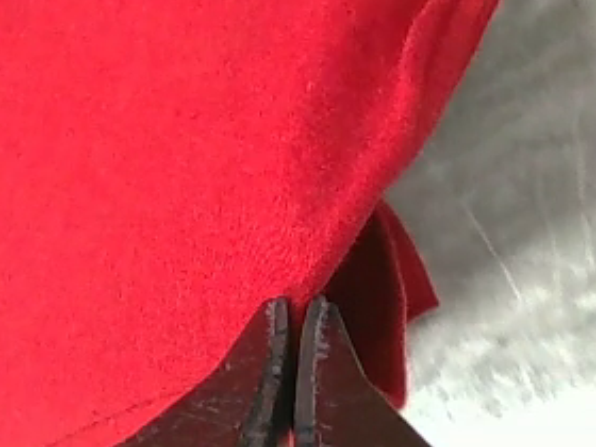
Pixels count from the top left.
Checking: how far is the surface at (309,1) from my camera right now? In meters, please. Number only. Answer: 0.234
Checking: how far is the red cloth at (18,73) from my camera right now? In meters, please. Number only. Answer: 0.285
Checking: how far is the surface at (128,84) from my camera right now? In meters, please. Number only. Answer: 0.266
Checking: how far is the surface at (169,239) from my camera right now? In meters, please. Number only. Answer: 0.257
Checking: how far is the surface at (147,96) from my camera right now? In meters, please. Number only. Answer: 0.263
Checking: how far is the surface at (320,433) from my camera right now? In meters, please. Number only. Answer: 0.088
